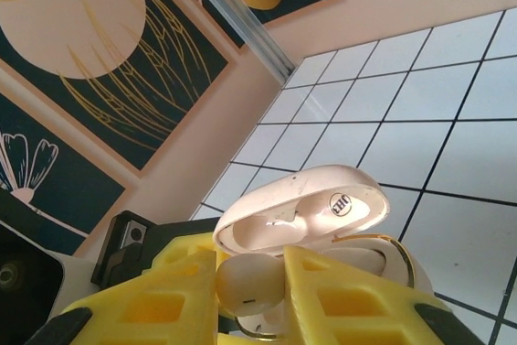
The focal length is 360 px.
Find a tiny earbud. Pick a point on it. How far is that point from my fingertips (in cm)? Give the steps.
Where the fingertips would meet: pixel (249, 269), depth ≈ 9.3 cm
Tiny earbud: pixel (248, 278), depth ≈ 8.2 cm
Forward = object depth - fingertip depth = 8.2 - 9.3 = -1.1 cm
Right of the fingertips ≈ 0.0 cm
Down from the fingertips ≈ -0.2 cm
Straight-line distance = √(forward² + right² + down²) = √((-1.1)² + 0.0² + (-0.2)²) = 1.1 cm
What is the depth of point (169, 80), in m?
0.742
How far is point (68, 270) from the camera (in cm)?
13.9
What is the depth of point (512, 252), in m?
0.291
